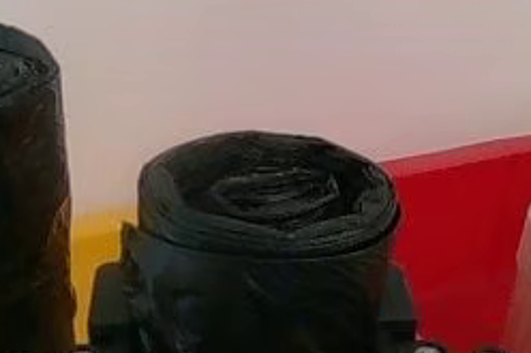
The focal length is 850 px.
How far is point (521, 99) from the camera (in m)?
0.482
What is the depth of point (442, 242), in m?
0.389
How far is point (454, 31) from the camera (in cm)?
44.2
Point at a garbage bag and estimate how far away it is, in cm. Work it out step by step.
Pixel: (258, 244)
Edges: (130, 309), (377, 311)
Span in the image = sqrt((377 - 130)^2 + (311 - 309)^2) = 247 px
Physical span: about 4.5 cm
Depth = focal length * physical span / span in the image = 850 * 4.5 / 247 = 15.5 cm
